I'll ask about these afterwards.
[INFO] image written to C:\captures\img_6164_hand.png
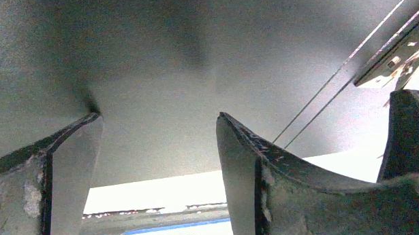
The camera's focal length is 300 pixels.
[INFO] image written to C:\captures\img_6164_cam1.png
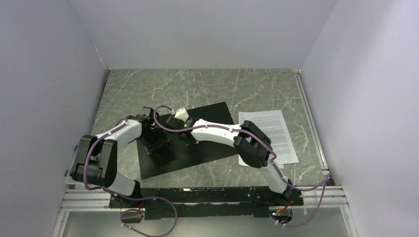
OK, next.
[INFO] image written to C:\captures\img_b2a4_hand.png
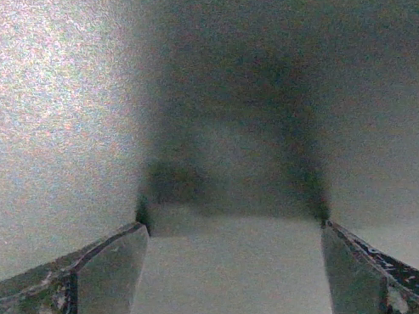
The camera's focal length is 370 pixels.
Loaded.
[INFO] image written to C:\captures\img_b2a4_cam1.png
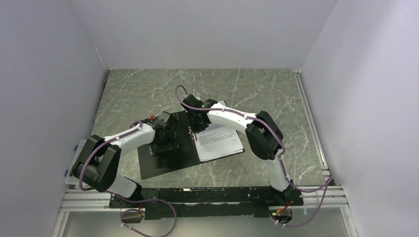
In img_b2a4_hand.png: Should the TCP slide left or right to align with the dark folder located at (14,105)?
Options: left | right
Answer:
left
